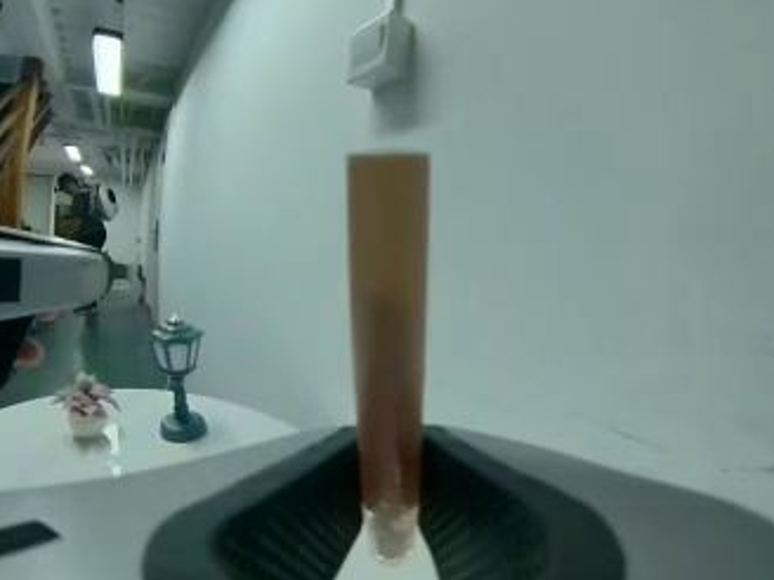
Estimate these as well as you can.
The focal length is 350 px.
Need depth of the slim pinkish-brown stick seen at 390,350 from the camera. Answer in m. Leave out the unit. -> 0.077
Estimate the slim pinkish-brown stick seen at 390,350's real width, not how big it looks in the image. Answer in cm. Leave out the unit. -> 1.6
